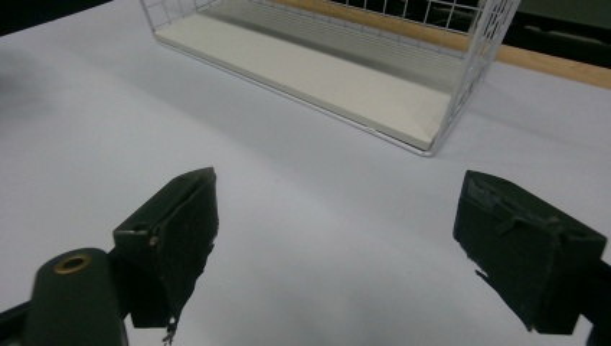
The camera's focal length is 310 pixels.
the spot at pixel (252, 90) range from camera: 34.8 cm
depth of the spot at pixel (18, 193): 25.6 cm
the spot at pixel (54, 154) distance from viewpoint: 28.6 cm
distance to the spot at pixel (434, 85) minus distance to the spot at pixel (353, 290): 12.0 cm
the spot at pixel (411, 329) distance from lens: 18.1 cm
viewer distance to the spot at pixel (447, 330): 18.0 cm
